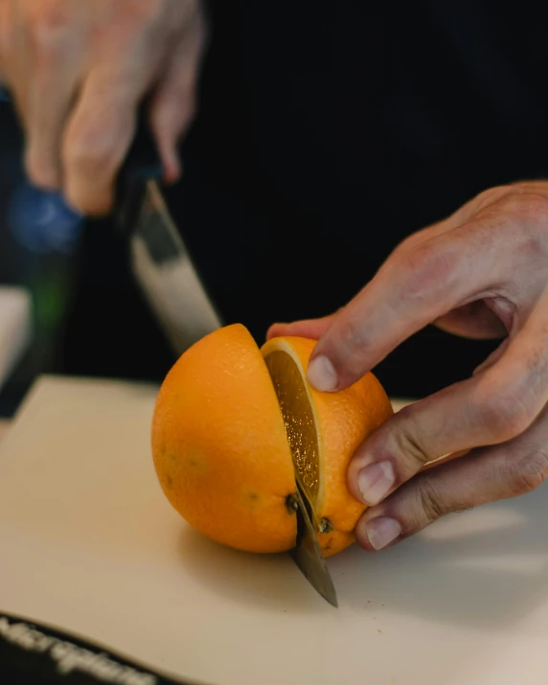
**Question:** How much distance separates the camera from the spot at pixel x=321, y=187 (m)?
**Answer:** Approximately 0.502 m.

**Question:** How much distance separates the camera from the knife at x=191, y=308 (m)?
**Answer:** Approximately 0.429 m.

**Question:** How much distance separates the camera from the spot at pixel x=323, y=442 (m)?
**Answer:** Approximately 0.316 m.

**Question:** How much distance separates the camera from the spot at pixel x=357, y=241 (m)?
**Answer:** Approximately 0.508 m.

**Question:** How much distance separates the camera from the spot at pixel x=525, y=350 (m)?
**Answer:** Approximately 0.320 m.

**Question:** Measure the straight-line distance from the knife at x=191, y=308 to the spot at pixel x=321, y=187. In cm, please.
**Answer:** It's about 10.4 cm.

